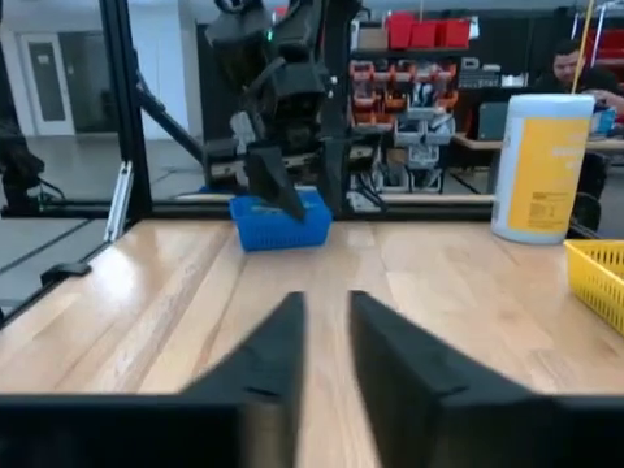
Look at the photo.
Input: Along the viewing direction, how far away is pixel <404, 281>? (in centimeters)
Output: 55.0 centimetres.
Input: Judging from the image, how far is pixel <83, 414> from pixel <267, 27>? (in centimeters)
Output: 44.4 centimetres.
Input: What's the z-distance of pixel <622, 55> from the camera? (in centimeters)
Output: 346.7 centimetres.
Input: Tell me the distance from the viewpoint to pixel <83, 414>. (in centimeters)
Output: 3.4 centimetres.
Input: Any idea how far pixel <404, 281> is from pixel <21, 328>? (in centimeters)
Output: 44.5 centimetres.
Input: From this vantage point, how far off is pixel <21, 328>? (in centimeters)
Output: 42.8 centimetres.
Input: Tell me if pixel <72, 105> is nearer to the camera than 960 centimetres.
Output: Yes.
